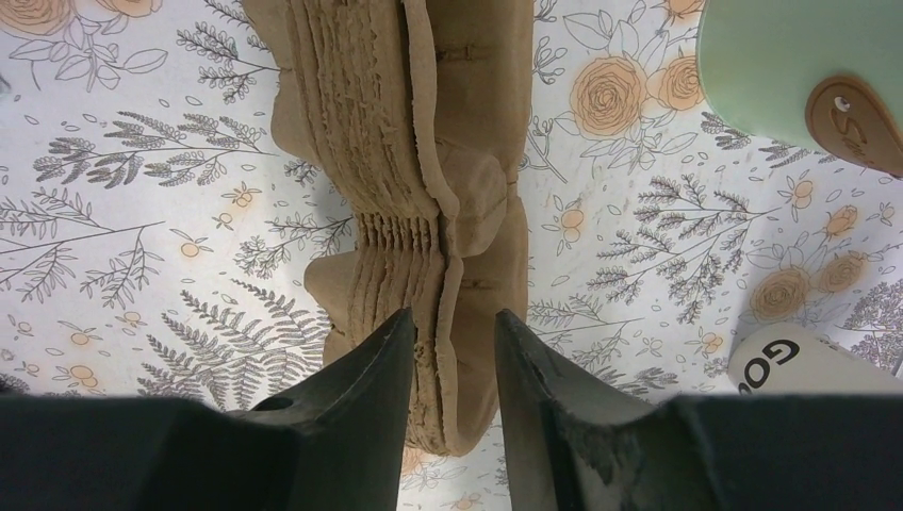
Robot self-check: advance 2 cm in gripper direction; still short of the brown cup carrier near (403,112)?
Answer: yes
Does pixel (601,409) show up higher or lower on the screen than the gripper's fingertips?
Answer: lower
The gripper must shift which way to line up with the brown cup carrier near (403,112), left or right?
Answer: left
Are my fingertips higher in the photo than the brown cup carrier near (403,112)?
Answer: no
